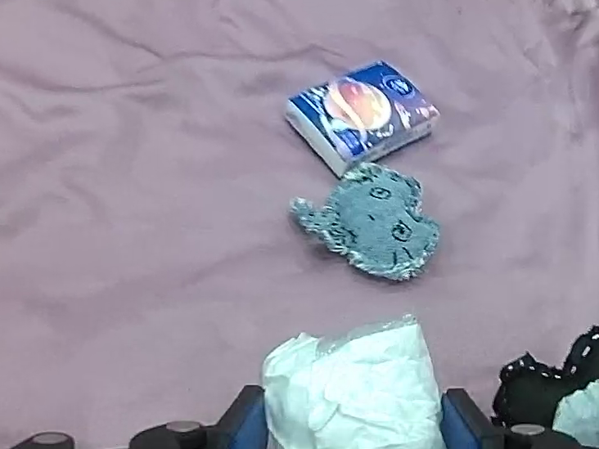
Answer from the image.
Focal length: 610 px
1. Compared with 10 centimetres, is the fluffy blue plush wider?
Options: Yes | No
No
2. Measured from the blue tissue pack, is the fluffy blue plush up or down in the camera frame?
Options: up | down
down
